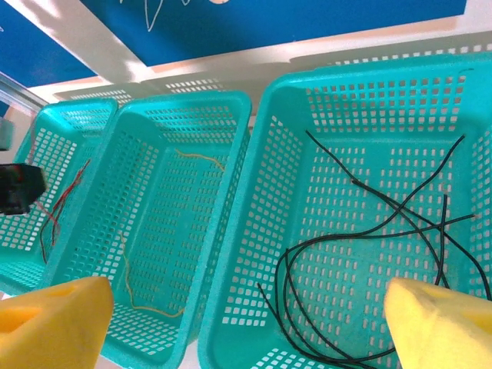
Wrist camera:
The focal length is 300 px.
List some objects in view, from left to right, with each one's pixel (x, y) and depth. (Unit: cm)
red wire: [61, 203]; 65.6 cm
teal plastic basket: [66, 135]; 67.7 cm
teal plastic basket: [151, 218]; 52.3 cm
black cable: [362, 235]; 36.4 cm
teal plastic basket: [392, 124]; 37.3 cm

